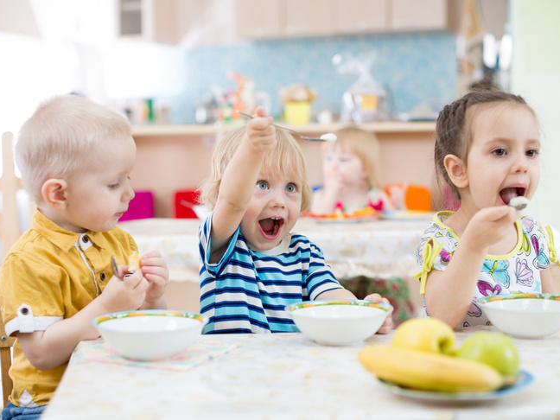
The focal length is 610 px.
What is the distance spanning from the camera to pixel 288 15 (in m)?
4.35

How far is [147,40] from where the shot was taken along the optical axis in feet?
15.0

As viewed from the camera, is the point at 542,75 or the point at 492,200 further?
the point at 542,75

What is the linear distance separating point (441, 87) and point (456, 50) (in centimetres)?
29

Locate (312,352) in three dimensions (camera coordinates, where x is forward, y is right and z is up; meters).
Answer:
(0.77, 0.04, -0.18)

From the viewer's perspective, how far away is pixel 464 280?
2.92ft

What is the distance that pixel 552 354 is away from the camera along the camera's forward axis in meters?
0.74

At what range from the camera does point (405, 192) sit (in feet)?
11.6

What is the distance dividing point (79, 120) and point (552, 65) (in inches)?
91.1

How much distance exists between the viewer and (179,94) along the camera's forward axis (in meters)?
4.90

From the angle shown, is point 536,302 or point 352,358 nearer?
point 352,358

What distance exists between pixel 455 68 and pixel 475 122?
3540 mm

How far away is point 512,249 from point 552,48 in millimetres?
1868

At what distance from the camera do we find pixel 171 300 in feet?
6.39

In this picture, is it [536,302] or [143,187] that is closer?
[536,302]

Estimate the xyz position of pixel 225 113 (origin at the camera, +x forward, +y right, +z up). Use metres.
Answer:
(4.35, -0.38, 0.68)

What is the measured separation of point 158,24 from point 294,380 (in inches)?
172

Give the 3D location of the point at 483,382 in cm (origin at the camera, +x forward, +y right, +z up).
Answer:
(54, 18, -15)

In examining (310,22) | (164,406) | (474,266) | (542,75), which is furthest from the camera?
(310,22)

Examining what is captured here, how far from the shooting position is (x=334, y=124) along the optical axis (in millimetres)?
4134

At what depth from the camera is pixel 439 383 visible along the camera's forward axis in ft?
1.80

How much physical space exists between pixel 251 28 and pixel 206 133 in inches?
32.3

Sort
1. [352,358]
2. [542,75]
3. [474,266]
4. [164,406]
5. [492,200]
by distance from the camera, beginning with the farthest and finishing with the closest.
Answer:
1. [542,75]
2. [492,200]
3. [474,266]
4. [352,358]
5. [164,406]
